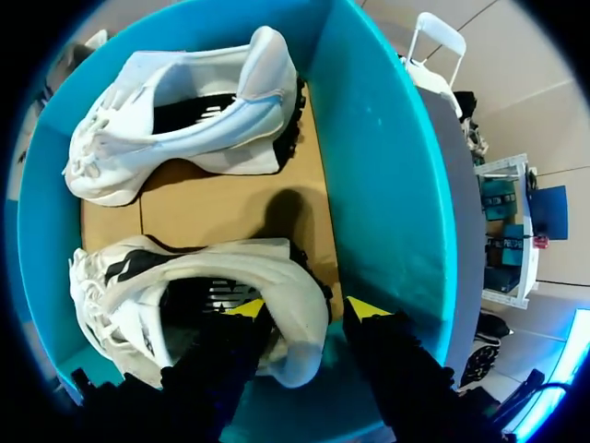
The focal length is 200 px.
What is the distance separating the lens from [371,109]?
94mm

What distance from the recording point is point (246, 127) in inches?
4.07

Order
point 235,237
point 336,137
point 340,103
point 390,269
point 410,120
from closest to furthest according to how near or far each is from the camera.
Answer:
point 410,120, point 390,269, point 340,103, point 336,137, point 235,237

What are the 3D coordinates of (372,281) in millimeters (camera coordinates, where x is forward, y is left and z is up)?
(130, -46, -39)

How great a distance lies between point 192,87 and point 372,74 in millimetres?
148

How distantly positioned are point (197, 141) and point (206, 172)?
84 mm

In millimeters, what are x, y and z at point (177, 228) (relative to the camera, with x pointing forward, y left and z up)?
(163, 131, -1)

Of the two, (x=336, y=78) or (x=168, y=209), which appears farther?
(x=168, y=209)

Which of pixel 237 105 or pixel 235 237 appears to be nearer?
pixel 237 105

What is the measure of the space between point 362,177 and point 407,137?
0.051 metres

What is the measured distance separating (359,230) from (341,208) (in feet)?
0.114

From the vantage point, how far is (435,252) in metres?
0.070

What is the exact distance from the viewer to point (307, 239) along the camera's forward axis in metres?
0.189

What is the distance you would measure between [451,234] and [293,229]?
14.2cm

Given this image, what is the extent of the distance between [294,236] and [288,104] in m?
0.118

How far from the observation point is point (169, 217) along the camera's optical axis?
161mm

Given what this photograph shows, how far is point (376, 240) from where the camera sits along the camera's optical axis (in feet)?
0.390

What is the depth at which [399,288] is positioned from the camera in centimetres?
9.9

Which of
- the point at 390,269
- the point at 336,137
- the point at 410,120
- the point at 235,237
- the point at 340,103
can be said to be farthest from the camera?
the point at 235,237

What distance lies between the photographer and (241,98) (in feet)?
0.273

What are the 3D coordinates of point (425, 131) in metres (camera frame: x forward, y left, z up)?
(0.064, -0.049, 0.040)

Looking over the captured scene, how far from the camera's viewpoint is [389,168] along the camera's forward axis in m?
0.093

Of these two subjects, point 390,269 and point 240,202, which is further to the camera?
point 240,202
